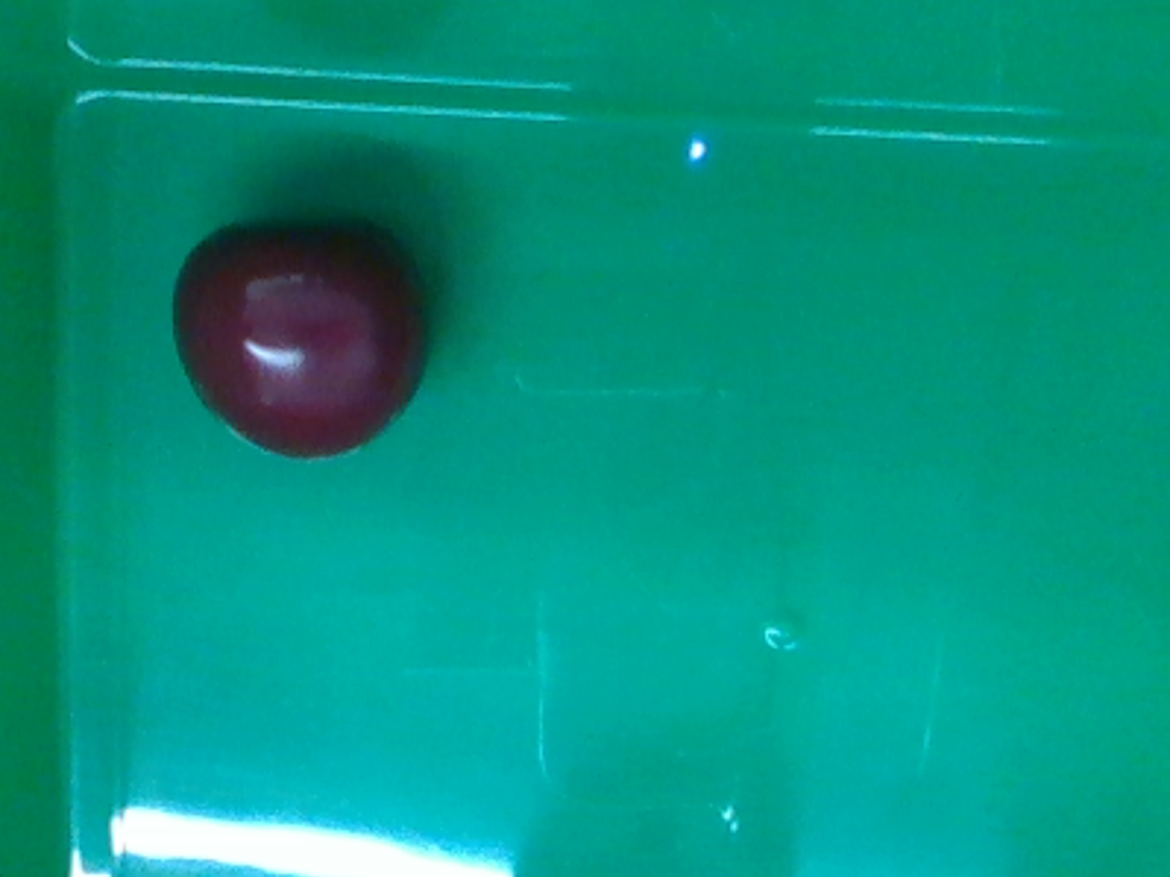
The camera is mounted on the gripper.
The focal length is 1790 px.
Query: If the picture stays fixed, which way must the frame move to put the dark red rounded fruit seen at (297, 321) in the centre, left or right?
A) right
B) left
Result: B)
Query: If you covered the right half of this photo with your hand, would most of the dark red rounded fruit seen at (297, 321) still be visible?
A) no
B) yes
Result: B)
